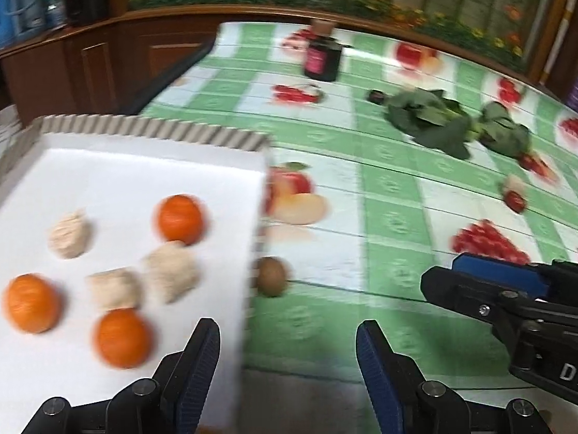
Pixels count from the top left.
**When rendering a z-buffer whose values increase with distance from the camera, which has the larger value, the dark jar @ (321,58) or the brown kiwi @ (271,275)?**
the dark jar

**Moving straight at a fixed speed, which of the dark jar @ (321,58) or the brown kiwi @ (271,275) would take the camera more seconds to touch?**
the dark jar

